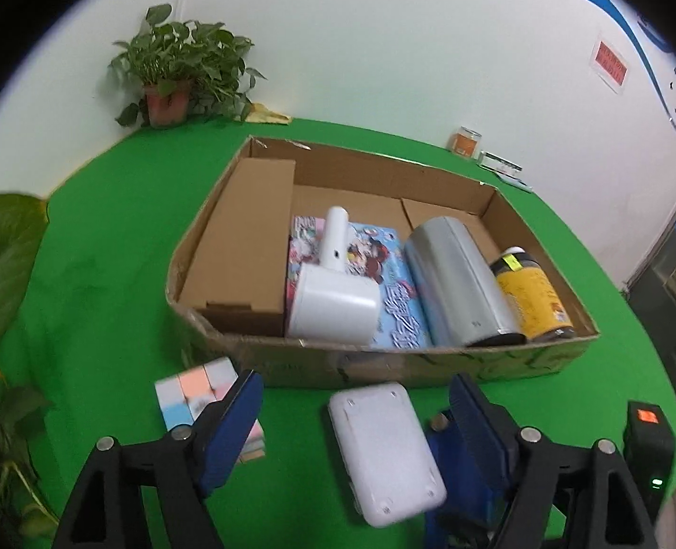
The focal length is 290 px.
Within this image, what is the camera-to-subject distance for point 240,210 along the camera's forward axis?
0.279 metres

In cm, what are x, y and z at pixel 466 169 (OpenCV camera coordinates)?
(39.9, -33.8, 81.9)

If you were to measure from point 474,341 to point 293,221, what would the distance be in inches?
8.91

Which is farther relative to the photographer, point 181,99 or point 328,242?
point 181,99

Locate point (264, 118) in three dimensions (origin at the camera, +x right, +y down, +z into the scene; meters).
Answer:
(-0.234, -0.490, 0.800)

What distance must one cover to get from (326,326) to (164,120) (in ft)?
2.800

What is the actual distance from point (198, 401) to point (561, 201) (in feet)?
4.964

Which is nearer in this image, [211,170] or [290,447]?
[290,447]

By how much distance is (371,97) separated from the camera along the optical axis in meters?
0.830

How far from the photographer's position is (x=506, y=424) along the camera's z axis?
0.072 meters

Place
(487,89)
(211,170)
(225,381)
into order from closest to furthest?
(225,381), (211,170), (487,89)

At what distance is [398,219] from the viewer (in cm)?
44.5

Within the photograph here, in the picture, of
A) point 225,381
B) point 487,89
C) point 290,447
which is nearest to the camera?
point 225,381

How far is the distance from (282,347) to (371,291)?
7.1 centimetres

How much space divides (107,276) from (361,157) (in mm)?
408

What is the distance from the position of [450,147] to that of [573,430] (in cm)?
97.5

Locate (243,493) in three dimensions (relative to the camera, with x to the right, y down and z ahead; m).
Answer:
(-0.073, 0.159, 0.161)

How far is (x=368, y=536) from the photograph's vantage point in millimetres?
149

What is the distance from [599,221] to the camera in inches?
43.56

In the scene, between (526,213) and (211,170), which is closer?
(211,170)

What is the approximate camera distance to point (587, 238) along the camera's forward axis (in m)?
1.189

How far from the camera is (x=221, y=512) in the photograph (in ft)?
0.478

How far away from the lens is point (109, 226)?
0.339m
